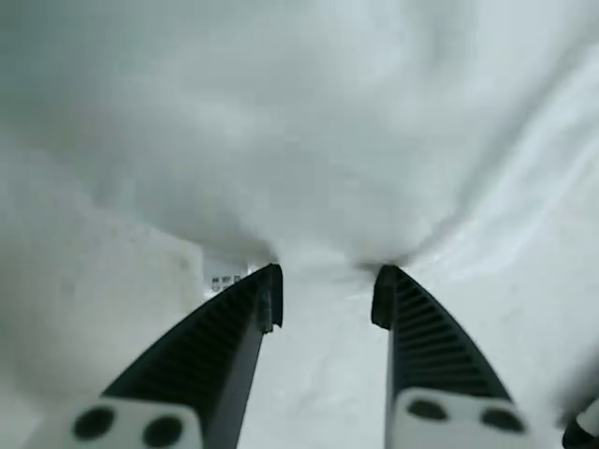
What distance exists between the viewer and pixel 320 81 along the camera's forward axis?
0.11m

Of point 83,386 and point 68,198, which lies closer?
point 68,198

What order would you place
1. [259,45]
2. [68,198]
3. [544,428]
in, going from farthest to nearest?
[544,428], [68,198], [259,45]

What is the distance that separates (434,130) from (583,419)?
5.48 inches

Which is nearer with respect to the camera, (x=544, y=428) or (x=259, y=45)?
(x=259, y=45)

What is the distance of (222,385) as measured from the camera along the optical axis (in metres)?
0.09

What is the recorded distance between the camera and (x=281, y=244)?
13.9 centimetres

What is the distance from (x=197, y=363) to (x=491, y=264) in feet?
0.32

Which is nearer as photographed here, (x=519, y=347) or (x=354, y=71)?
(x=354, y=71)

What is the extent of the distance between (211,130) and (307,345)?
9.2 cm

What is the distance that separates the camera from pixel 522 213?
0.418ft

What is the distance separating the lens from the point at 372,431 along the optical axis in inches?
7.76

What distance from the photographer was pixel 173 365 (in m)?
0.09

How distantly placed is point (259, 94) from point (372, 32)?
32 millimetres

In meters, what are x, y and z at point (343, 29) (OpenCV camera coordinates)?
(0.009, -0.047, 0.103)

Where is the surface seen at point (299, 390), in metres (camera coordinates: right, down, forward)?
(-0.004, 0.072, 0.183)

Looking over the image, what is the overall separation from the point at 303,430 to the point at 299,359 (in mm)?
52

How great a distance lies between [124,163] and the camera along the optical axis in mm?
128

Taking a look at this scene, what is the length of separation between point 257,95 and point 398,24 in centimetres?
3.9

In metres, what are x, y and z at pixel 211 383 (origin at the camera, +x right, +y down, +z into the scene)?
(-0.020, 0.032, 0.086)

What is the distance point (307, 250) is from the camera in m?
0.14

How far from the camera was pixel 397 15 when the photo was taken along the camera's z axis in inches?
3.95

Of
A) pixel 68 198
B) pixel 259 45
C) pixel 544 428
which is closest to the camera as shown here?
pixel 259 45
